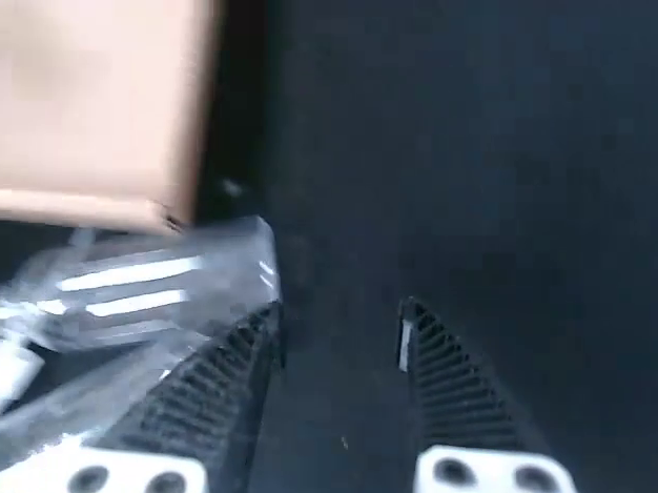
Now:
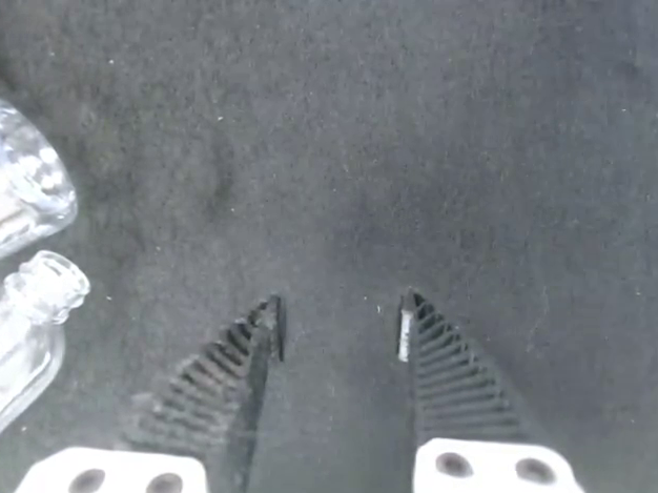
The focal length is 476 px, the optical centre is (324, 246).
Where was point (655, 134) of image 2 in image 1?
out of view
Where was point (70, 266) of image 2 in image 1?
hidden
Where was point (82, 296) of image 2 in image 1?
hidden
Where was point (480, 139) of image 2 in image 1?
[563, 330]
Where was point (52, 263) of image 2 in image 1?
hidden
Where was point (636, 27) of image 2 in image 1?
out of view
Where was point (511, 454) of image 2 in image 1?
on the gripper
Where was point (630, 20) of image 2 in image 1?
out of view
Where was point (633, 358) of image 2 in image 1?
out of view
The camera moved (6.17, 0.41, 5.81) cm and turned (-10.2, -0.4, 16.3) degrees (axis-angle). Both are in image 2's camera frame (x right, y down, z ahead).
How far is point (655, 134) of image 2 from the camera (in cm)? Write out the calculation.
In image 1: out of view, so can't triangulate
Depth ≈ 18.2 cm
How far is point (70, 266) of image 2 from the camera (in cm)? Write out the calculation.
In image 1: hidden, so can't triangulate
Depth ≈ 15.6 cm
